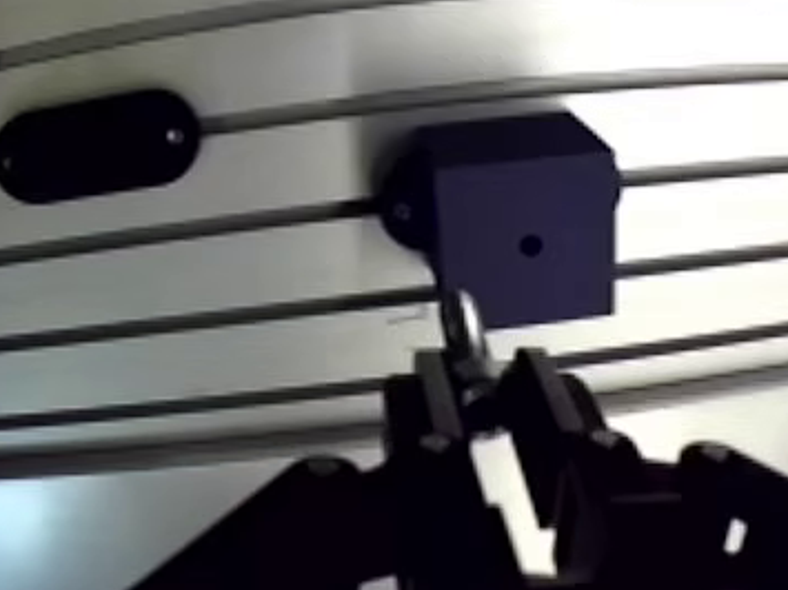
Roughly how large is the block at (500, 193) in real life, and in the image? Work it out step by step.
Physical span: about 9.2 cm
Edges: (491, 120), (516, 325)
Span in the image = sqrt((516 - 491)^2 + (325 - 120)^2) = 207 px
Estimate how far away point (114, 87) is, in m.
0.384
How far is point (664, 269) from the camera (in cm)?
42.9
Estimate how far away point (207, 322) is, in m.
0.441
